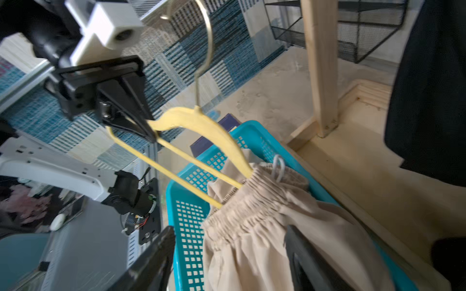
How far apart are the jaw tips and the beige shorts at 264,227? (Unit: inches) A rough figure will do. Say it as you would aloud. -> Three inches.
